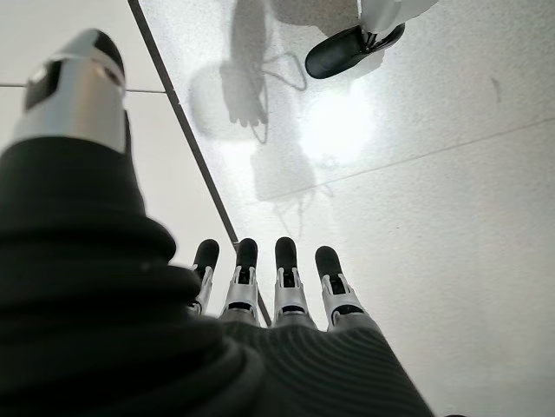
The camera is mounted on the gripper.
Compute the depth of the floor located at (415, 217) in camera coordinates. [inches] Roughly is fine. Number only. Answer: 24
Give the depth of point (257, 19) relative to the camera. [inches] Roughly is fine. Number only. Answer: 21
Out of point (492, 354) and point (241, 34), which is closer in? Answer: point (241, 34)
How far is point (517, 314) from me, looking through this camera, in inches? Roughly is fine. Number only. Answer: 26
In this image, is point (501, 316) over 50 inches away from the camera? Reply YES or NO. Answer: NO
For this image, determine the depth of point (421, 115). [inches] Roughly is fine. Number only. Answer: 22
